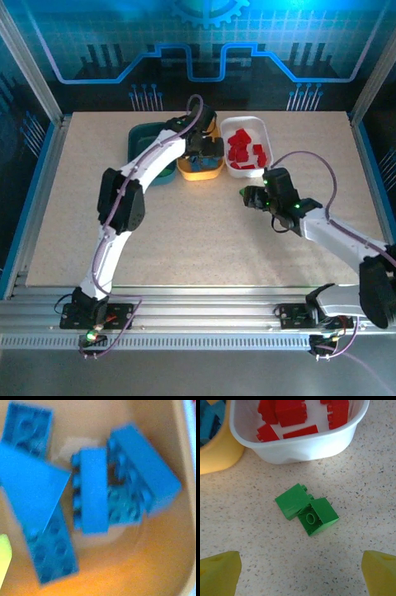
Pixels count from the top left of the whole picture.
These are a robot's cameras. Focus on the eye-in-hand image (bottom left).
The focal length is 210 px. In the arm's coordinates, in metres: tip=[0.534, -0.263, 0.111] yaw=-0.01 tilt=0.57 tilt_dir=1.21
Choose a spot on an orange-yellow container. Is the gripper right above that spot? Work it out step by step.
Orange-yellow container: at (184, 502)
Going straight down, the gripper lands at: (91, 523)
Error right in the image ≈ 0.058 m
Error up in the image ≈ 0.016 m
Image right, in the arm's axes = (cos(yaw), sin(yaw)) = (cos(-0.01), sin(-0.01)) = (1.000, -0.010)
Image up, in the arm's axes = (-sin(yaw), cos(yaw)) = (0.010, 1.000)
Move = error right · image right + error up · image up = 0.058 · (1.000, -0.010) + 0.016 · (0.010, 1.000) = (0.058, 0.015) m
Goal = tip + move = (0.534, -0.263) + (0.058, 0.015) = (0.592, -0.248) m
Distance to move = √(0.058² + 0.015²) = 0.060 m
Lined up (within 0.02 m)? 0.060 ≥ 0.02, so no
